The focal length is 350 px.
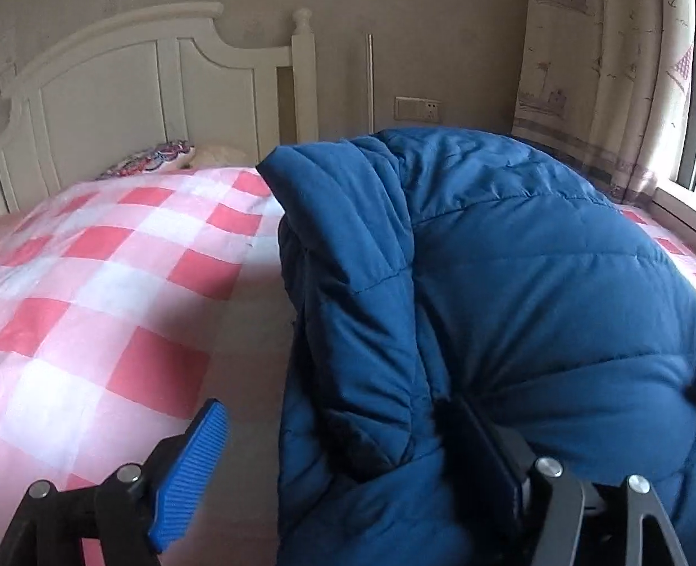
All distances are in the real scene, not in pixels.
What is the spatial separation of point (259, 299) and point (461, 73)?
1.14 m

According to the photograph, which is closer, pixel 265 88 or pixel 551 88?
pixel 551 88

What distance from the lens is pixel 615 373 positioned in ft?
0.31

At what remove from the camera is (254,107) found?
98.6 centimetres

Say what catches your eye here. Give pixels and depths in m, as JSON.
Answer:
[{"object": "puffy blue quilted jacket", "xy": [534, 309], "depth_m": 0.117}, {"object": "pink-checked bed", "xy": [57, 309], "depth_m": 0.180}]

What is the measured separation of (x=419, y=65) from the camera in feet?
3.22

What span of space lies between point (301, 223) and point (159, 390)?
0.14m

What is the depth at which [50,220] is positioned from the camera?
0.31 metres

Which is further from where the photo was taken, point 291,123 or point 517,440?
point 291,123

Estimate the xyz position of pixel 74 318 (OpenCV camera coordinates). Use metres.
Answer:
(-0.183, 0.019, 0.180)

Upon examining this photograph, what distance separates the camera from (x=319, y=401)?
0.357 feet

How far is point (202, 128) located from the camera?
3.276 ft

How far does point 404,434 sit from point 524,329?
5.8cm

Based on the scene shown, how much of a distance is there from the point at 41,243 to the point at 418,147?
1.208ft

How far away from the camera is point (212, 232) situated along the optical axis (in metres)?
0.33

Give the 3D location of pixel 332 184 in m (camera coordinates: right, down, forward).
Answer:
(-0.006, -0.039, 0.134)

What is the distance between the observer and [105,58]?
2.568 feet

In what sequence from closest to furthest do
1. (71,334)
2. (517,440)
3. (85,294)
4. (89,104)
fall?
(517,440), (71,334), (85,294), (89,104)
